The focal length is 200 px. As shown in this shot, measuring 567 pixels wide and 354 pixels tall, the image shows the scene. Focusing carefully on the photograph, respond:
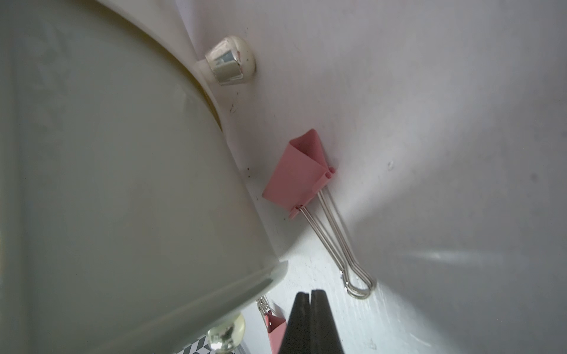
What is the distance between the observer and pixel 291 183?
0.333 ft

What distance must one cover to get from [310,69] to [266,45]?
39mm

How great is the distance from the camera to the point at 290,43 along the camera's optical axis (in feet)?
0.32

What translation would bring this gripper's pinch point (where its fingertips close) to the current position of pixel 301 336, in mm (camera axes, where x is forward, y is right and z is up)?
(-30, -2, 5)

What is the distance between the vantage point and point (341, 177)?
9.4 centimetres

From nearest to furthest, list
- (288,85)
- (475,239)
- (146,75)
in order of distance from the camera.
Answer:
(475,239) < (146,75) < (288,85)

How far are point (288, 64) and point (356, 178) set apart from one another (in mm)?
65

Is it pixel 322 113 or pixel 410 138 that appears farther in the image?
pixel 322 113

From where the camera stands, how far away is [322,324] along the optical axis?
0.225 ft

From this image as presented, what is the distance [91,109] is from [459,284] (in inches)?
4.93

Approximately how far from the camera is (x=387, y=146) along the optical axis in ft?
0.24

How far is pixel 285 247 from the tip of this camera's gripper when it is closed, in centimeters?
6.3

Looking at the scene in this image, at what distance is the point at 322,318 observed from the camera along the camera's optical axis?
72 mm

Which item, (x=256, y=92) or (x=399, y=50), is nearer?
(x=399, y=50)

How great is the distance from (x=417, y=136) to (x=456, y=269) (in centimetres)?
4.3

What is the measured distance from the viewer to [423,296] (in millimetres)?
77

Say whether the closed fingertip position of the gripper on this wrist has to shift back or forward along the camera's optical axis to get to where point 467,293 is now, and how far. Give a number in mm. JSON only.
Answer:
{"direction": "back", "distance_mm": 31}

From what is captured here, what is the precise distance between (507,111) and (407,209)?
3.7cm

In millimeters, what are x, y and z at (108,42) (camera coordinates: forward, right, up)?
(70, -64, 46)

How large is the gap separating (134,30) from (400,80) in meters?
0.10

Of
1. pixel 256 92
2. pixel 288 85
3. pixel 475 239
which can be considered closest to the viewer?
pixel 475 239

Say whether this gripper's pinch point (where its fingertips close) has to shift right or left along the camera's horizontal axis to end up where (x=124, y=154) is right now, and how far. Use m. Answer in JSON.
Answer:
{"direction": "left", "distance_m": 0.057}

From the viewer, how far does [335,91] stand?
0.273 feet

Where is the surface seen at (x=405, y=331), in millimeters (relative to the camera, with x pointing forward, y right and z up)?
(86, 50, -60)

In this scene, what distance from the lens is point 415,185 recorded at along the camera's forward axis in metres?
0.07

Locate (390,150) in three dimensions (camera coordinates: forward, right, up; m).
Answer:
(0.071, 0.036, 0.011)

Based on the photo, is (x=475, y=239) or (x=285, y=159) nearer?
(x=475, y=239)
